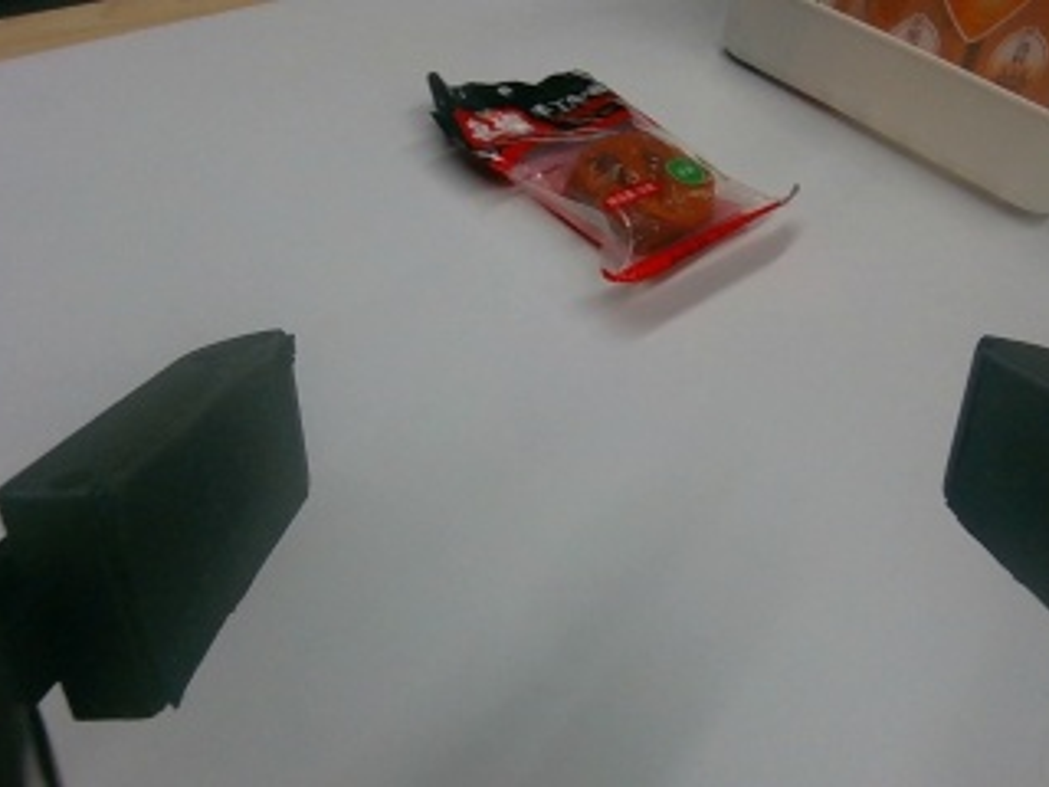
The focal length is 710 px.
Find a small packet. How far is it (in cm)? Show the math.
Position in the image: (558, 136)
Edge pixels: (430, 84), (717, 242)
Apparent size = sqrt((717 - 430)^2 + (242 - 84)^2) = 328 px
True size ≈ 14.5 cm
Depth = focal length * true size / apparent size = 710 * 14.5 / 328 = 31.4 cm
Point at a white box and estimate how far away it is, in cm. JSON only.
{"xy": [1030, 152], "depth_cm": 34.0}
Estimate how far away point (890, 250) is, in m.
0.326
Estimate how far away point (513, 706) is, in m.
0.171
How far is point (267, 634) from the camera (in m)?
0.171
